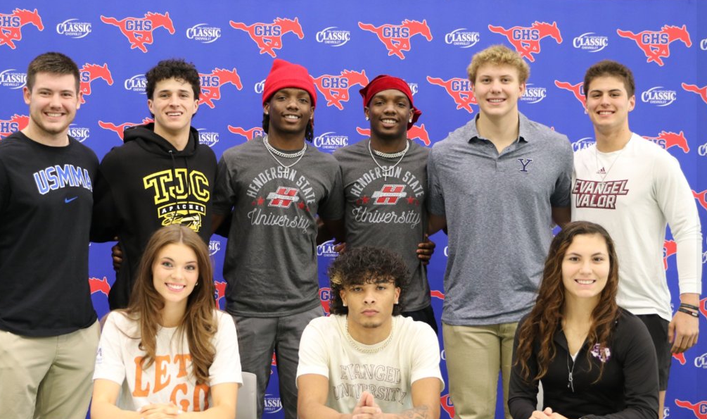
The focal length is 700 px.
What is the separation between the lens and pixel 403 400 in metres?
2.83

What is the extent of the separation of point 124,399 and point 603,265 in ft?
6.34

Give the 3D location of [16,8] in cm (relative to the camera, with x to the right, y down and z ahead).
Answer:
(-208, -124, 432)

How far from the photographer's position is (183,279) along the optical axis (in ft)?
9.14

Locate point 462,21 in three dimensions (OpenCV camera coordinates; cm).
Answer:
(70, -121, 449)

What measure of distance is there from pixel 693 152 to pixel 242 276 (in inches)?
121

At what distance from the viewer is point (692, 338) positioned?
3.11 m

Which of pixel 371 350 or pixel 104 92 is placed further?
pixel 104 92

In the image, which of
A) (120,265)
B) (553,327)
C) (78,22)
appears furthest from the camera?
(78,22)

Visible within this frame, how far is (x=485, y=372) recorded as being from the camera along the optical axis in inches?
126

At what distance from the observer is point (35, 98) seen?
3063 mm

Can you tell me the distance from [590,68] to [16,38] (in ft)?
11.1

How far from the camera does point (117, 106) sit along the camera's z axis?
4401mm

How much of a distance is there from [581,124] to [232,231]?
246 cm

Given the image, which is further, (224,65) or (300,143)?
(224,65)

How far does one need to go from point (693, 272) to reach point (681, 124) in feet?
5.68

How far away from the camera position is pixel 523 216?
3247 millimetres

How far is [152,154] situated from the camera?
127 inches

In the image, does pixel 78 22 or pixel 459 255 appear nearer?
pixel 459 255

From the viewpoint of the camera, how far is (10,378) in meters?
2.95

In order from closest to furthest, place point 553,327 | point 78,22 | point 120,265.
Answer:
point 553,327
point 120,265
point 78,22

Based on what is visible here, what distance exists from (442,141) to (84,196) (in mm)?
1718

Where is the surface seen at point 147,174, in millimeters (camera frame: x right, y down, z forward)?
(-937, -157, 3171)
